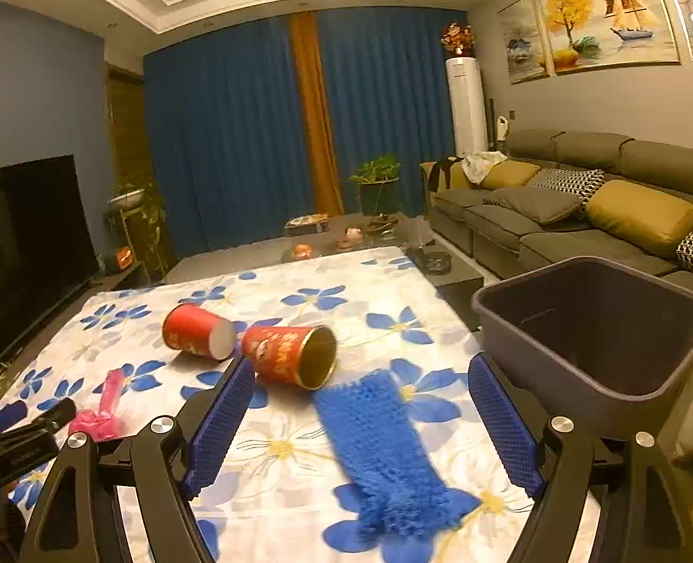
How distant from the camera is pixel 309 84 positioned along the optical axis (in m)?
2.813

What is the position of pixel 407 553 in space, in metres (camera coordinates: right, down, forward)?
(0.036, 0.171, 0.146)

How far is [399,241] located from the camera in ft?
3.340

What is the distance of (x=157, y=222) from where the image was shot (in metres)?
2.143

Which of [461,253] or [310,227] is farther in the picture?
[461,253]

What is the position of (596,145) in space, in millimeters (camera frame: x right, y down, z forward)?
(1563, -856, 1451)

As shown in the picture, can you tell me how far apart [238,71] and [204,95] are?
0.431 m

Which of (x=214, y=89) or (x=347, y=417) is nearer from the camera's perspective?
(x=347, y=417)

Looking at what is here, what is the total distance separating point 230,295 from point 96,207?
2205 millimetres

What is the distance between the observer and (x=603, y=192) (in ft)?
4.203

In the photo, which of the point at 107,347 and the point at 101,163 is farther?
the point at 101,163

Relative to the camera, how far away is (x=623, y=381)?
12.30 inches

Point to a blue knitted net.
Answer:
(380, 453)

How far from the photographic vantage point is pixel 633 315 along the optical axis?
30.3 cm

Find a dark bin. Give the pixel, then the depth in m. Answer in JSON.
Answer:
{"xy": [591, 337], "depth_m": 0.368}

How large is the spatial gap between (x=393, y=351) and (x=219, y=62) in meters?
3.512

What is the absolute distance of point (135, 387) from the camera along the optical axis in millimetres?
334

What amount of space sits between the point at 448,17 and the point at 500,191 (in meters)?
2.474

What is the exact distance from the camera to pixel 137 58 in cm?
229.3
